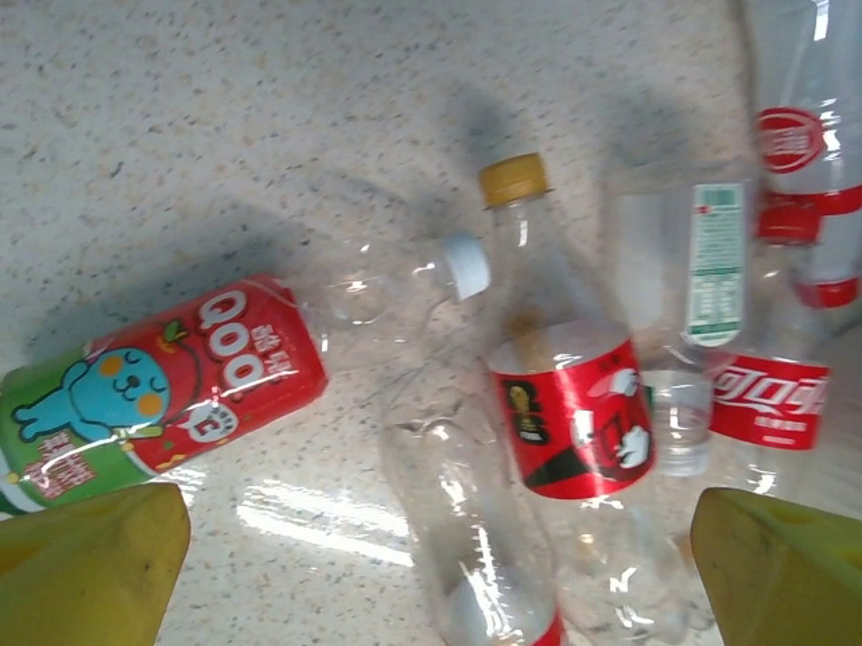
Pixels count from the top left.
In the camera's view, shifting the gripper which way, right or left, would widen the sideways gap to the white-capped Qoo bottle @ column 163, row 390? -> right
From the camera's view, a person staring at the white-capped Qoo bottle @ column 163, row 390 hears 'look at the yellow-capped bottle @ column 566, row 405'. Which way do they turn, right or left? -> right
